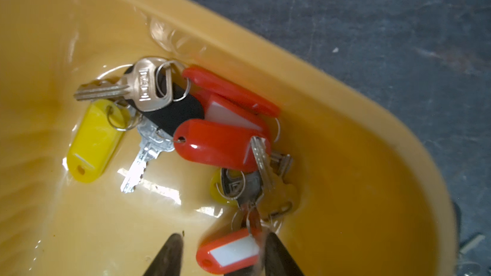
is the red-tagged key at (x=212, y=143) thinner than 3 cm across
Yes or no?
yes
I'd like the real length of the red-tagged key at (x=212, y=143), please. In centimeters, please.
3.8
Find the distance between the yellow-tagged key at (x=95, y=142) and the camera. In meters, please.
0.104
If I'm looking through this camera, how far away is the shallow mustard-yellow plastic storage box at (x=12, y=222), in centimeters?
11.0
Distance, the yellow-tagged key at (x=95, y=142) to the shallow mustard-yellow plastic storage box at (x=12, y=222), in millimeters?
65
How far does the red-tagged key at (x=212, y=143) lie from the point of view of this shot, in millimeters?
94
